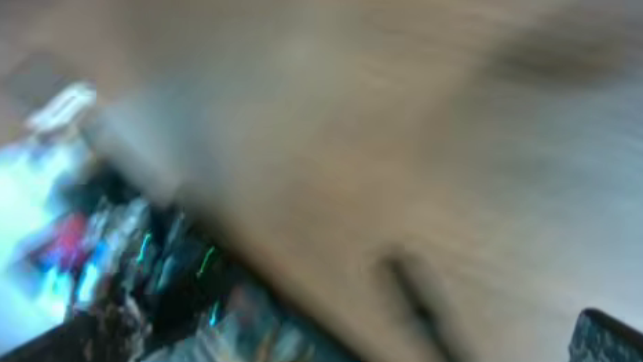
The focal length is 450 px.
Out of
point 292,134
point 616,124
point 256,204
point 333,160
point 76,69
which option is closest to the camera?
point 616,124

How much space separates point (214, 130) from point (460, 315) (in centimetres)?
22.2

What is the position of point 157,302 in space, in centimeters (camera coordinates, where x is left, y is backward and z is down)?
(16.8, -47.8, 12.5)

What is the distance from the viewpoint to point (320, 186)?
25.6cm

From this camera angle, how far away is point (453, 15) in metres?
0.125

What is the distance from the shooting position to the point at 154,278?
1.644 feet

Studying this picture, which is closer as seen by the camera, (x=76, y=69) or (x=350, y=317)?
(x=350, y=317)

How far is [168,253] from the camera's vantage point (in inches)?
20.72

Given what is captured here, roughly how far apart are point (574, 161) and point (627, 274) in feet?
0.131

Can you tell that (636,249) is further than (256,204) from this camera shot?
No

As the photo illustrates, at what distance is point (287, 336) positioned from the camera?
46.2 cm

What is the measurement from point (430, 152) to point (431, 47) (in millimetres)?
43

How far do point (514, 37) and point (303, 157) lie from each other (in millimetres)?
153

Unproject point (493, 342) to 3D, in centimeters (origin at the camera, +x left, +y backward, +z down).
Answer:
(-8.1, -20.7, 7.6)

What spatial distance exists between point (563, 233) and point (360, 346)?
261 mm

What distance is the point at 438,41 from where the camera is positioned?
0.135 m

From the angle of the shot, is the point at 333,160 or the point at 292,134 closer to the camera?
the point at 333,160

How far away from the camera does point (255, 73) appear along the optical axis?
0.241 metres

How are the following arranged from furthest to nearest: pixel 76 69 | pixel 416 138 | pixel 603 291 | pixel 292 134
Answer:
1. pixel 76 69
2. pixel 292 134
3. pixel 416 138
4. pixel 603 291

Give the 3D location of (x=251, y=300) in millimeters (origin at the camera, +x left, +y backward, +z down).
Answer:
(74, -493, 129)

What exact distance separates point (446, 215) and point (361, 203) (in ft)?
0.195

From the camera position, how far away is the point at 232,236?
491mm

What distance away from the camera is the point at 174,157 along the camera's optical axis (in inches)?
19.41
